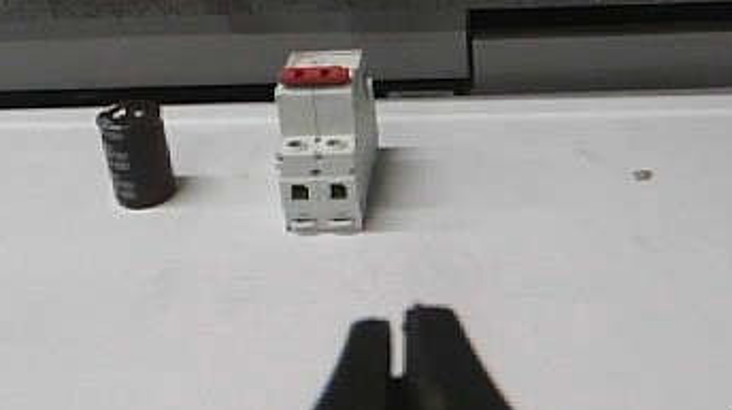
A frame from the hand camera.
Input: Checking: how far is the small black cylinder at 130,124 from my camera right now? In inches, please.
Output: About 19.2 in.
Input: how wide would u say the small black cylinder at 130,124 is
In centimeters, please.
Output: About 2.7 cm.
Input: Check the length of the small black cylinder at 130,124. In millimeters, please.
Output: About 52 mm.
